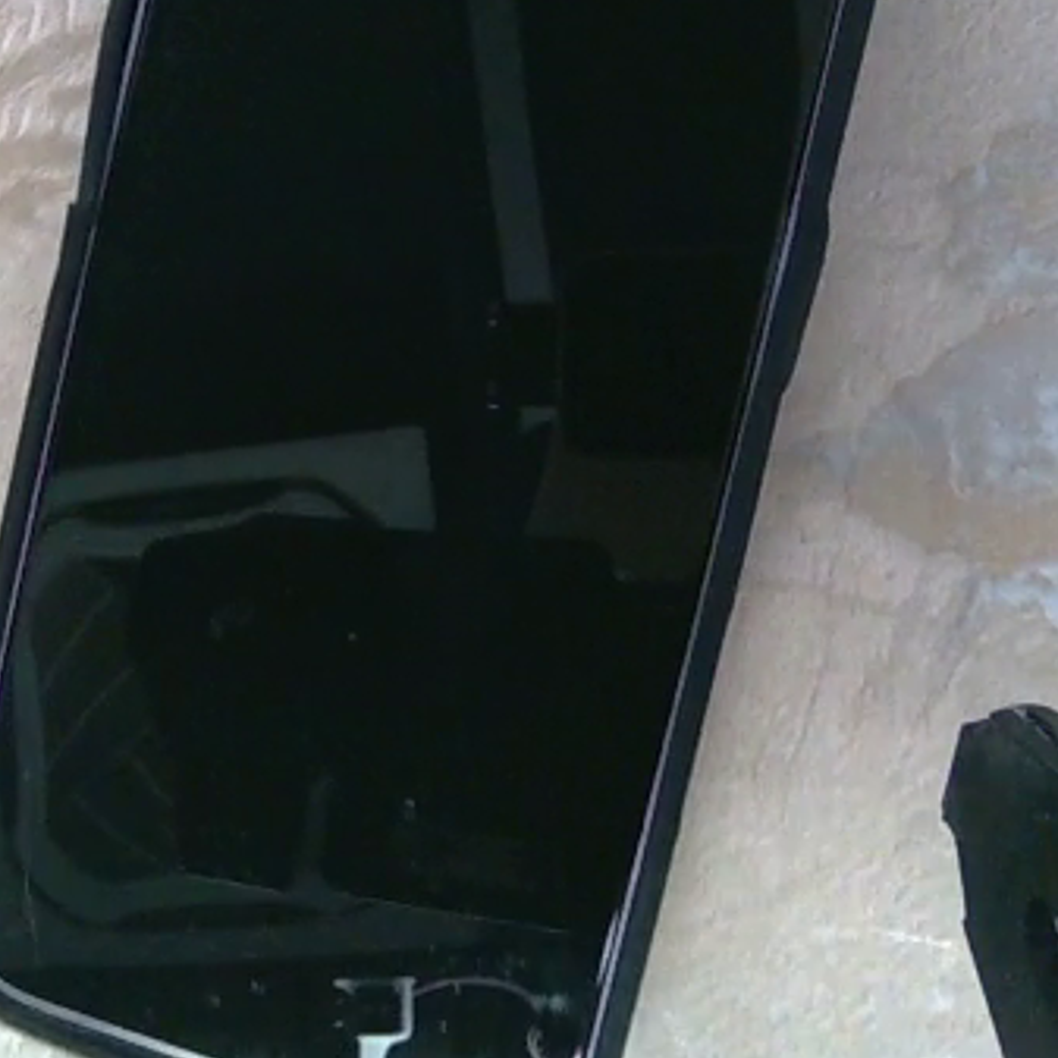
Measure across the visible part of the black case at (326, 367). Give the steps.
Actual span: about 7.6 cm
Edge pixels: (47, 308), (763, 459)
Span in pixels = sqrt((763 - 47)^2 + (459 - 308)^2) = 732 px
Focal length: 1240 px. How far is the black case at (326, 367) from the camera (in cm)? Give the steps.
Depth = focal length * actual span / span in pixels = 1240 * 7.6 / 732 = 12.9 cm
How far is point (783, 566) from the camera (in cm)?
12.9
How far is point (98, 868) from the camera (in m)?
0.132
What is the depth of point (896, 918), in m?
0.127
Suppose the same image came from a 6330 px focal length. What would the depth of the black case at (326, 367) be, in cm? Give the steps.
Depth = focal length * actual span / span in pixels = 6330 * 7.6 / 732 = 65.7 cm
